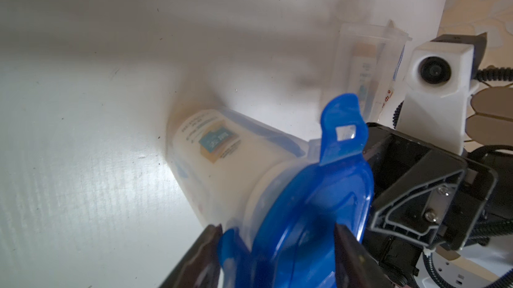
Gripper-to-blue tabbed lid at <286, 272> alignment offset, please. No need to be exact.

4 millimeters to the right; 1 millimeter down

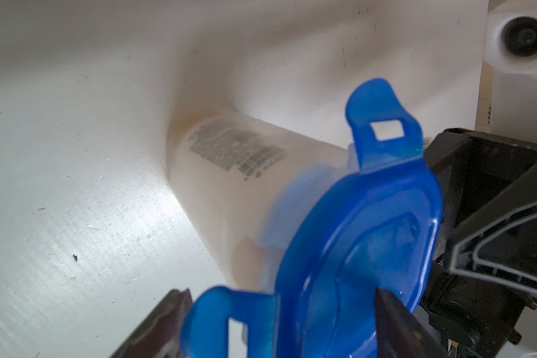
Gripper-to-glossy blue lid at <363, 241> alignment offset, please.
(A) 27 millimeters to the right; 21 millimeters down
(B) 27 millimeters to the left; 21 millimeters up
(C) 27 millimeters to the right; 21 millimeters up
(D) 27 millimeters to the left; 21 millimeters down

C

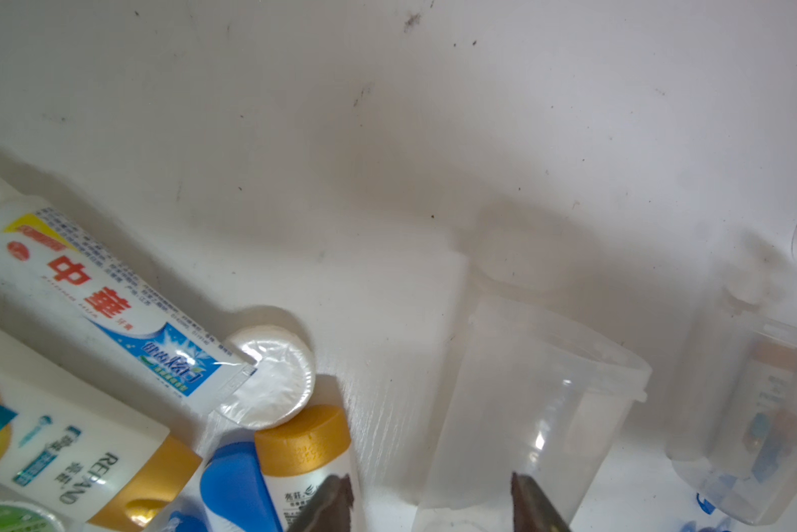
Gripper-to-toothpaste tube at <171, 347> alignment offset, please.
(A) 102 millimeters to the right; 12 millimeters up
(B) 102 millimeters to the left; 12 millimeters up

B

